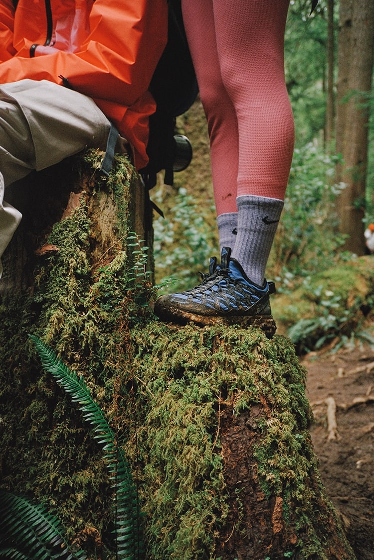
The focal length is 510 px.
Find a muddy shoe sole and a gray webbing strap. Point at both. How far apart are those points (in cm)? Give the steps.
Muddy shoe sole: pixel (217, 319), depth ~ 105.9 cm
Gray webbing strap: pixel (109, 151), depth ~ 113.5 cm
Gap in the image plane ~ 44.0 cm
Depth gap = 113.5 - 105.9 = 7.6 cm
Straight-line distance = sqrt(gap in the image plane**2 + depth gap**2) = sqrt(44.0**2 + 7.6**2) = 44.7 cm
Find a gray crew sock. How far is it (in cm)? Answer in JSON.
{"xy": [256, 233], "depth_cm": 110.3}
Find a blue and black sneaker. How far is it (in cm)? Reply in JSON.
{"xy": [221, 299], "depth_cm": 106.7}
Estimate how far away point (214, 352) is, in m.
0.99
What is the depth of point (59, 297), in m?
1.08
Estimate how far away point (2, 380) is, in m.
1.10
